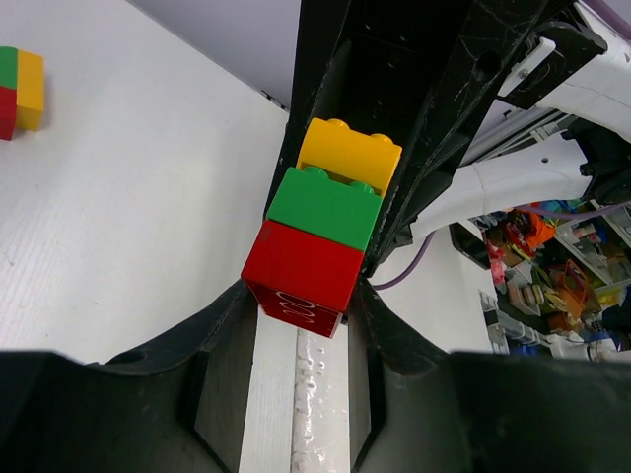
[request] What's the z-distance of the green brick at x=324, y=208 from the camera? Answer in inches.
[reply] 4.5 in
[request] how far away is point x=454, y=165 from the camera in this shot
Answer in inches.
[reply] 6.9 in
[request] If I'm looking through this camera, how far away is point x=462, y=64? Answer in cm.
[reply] 12.6 cm
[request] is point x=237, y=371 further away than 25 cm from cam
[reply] no
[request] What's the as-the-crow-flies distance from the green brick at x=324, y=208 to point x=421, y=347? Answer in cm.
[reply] 5.0 cm
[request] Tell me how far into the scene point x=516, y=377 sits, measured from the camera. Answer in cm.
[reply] 3.3 cm
